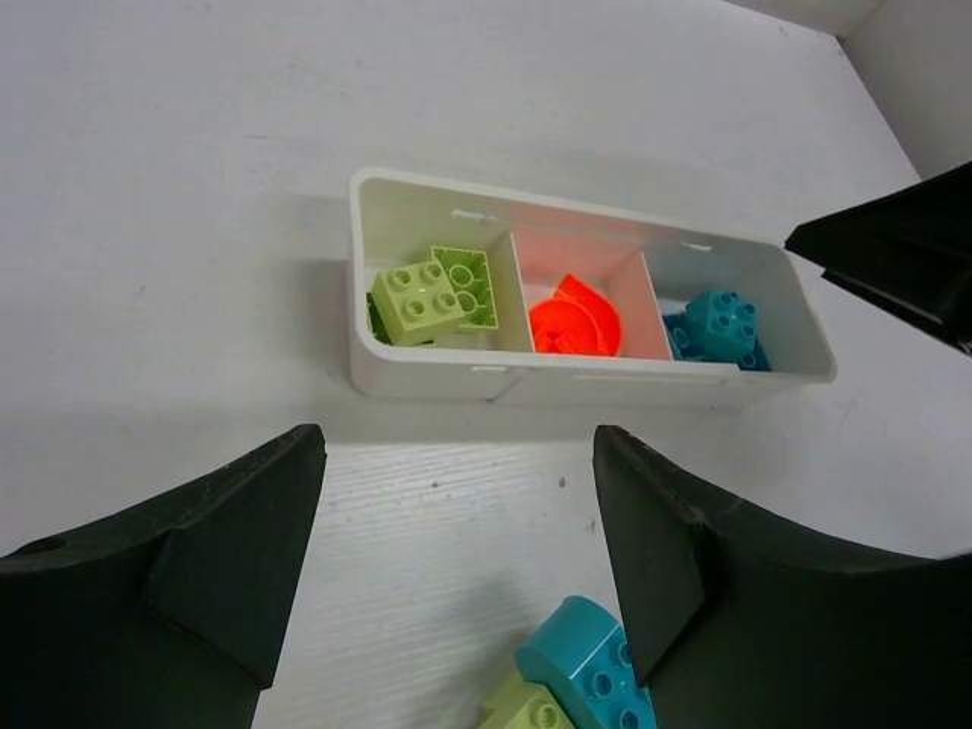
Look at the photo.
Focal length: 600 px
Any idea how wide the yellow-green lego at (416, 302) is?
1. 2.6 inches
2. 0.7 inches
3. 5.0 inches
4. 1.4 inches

4

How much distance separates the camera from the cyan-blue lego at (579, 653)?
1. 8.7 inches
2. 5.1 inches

1

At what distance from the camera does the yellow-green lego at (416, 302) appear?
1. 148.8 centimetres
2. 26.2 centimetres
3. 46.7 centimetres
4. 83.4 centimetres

2

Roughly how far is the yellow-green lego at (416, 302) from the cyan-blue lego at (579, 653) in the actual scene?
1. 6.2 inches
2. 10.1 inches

1

